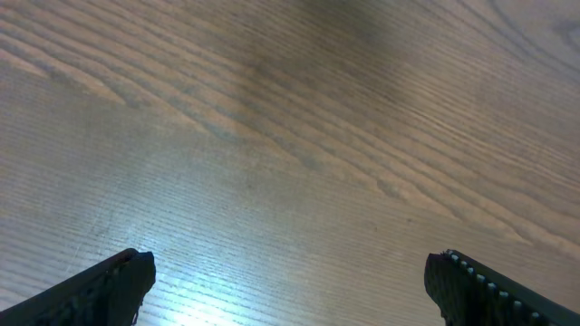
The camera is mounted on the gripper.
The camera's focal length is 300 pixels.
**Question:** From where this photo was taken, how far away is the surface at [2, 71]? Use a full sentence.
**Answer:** The camera sees the surface at [2, 71] at a depth of 228 mm.

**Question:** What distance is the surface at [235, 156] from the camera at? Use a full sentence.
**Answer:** Looking through the camera, the surface at [235, 156] is about 265 mm away.

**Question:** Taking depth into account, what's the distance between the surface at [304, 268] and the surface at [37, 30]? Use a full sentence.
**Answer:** The actual distance between the surface at [304, 268] and the surface at [37, 30] is close to 302 mm.

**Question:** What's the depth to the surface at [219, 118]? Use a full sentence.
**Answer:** Looking through the camera, the surface at [219, 118] is about 261 mm away.

